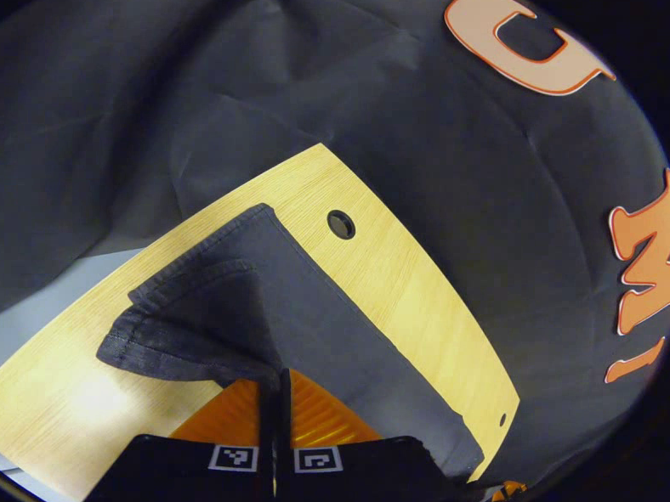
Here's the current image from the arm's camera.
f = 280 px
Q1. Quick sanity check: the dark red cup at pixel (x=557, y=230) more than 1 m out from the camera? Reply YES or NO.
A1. No dark red cup in view

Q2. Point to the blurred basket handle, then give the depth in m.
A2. No blurred basket handle visible

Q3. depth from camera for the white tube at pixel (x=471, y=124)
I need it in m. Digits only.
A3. White tube not visible

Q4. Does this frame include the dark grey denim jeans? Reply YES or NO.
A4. YES

